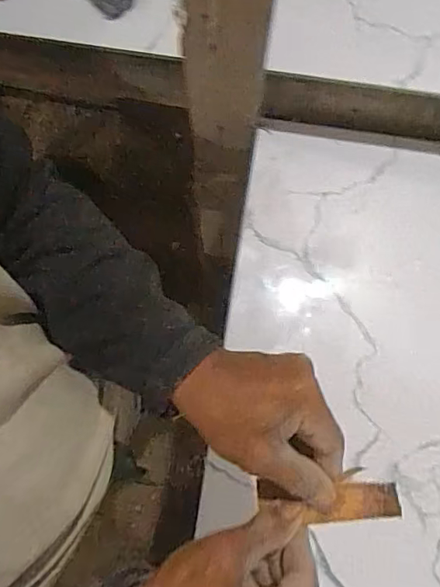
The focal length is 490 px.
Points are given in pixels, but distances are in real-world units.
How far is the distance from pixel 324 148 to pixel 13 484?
1.753 feet

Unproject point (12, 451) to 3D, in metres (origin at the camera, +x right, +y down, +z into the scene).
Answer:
(-0.134, 0.097, 0.340)

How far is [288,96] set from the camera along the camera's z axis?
63.0cm

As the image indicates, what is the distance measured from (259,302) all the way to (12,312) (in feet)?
1.07

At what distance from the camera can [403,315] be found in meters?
0.61

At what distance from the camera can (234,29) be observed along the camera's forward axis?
46.7 centimetres

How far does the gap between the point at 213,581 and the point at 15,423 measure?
6.14 inches

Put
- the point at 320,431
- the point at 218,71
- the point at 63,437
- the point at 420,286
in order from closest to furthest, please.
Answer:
the point at 320,431, the point at 63,437, the point at 218,71, the point at 420,286

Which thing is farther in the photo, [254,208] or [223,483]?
[254,208]

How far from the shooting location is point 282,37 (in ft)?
1.87

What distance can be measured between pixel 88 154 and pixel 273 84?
340mm

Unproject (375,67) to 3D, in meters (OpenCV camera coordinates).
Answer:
(0.192, -0.279, 0.554)

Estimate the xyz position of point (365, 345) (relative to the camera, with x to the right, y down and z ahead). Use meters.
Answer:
(0.176, 0.057, 0.601)

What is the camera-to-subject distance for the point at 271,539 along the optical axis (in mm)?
343

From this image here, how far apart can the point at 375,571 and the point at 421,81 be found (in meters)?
0.54

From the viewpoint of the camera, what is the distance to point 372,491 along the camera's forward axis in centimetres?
34.8

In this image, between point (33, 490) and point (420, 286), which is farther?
point (420, 286)

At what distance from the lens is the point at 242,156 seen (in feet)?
2.44

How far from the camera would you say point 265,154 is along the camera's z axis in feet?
2.13

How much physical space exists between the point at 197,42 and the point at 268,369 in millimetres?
379

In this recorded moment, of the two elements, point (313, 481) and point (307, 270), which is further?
point (307, 270)

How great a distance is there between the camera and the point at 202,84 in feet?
1.98

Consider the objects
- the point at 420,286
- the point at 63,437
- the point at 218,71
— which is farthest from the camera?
the point at 420,286
